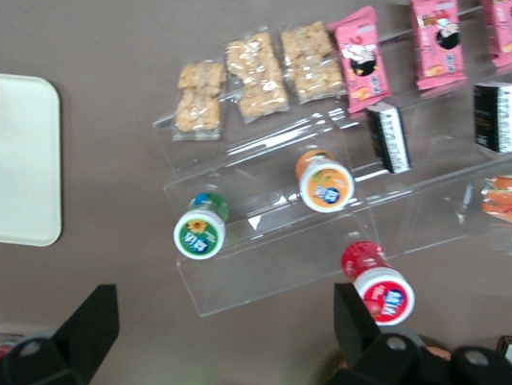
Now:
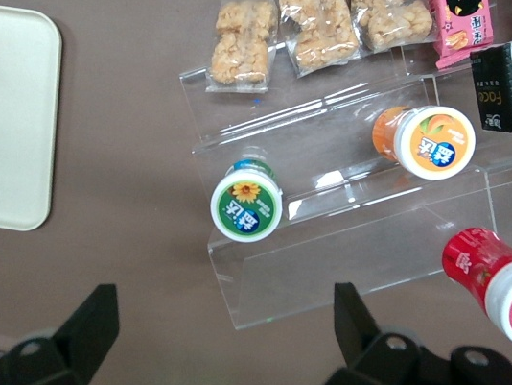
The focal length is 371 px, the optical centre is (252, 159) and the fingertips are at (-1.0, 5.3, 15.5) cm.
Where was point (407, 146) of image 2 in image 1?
[305, 191]
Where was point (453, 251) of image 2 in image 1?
[345, 258]
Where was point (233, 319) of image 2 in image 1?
[198, 309]
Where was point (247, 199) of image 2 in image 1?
[199, 231]
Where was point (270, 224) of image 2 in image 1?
[216, 246]
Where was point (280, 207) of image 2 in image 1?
[222, 235]
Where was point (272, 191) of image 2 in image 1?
[215, 225]
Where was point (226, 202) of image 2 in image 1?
[184, 233]
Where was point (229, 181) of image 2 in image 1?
[185, 219]
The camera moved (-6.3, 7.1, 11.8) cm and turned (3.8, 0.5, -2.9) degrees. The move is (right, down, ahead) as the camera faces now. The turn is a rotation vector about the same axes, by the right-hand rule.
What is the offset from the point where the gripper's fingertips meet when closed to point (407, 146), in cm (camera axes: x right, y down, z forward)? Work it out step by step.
Match in image 1: (305, 191)
Lens distortion: small
With the camera's turn undone = (305, 191) rotated by (-3.8, -0.5, 2.9) degrees = (300, 218)
Parallax in x = 300 - 407 = -107 px
Pixels from centre = 300 - 252 = 48 px
Depth = (focal length × move right - pixels from centre × move ahead) / parallax = (371 × (-6.3) - 48 × 11.8) / (-107) = (-2337.3 - 566.4) / (-107) = -2903.7 / (-107) = 27.1 cm
Right of the camera = (x - centre x) × depth / focal length = (407 - 252) × 27.1 / 371 = 11.3 cm
Down from the camera = (y - centre y) × depth / focal length = (146 - 159) × 27.1 / 371 = -0.9 cm
Offset = (right, down, depth) - fingertips = (11.3, -0.9, 27.1) - (-1.0, 5.3, 15.5) = (12.3, -6.2, 11.6) cm
Between the fingers? no
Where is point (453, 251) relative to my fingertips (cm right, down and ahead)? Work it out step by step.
Match in image 1: (345, 258)
Lens distortion: small
With the camera's turn undone = (345, 258) rotated by (-3.8, -0.5, 2.9) degrees = (338, 289)
Parallax in x = 338 - 453 = -115 px
Pixels from centre = 338 - 252 = 86 px
Depth = (focal length × move right - pixels from centre × move ahead) / parallax = (371 × (-6.3) - 86 × 11.8) / (-115) = (-2337.3 - 1014.8) / (-115) = -3352.1 / (-115) = 29.1 cm
Right of the camera ≈ 16.0 cm
Down from the camera ≈ 7.2 cm
Offset = (right, down, depth) - fingertips = (16.0, 7.2, 29.1) - (-1.0, 5.3, 15.5) = (17.0, 1.9, 13.6) cm
Between the fingers? no
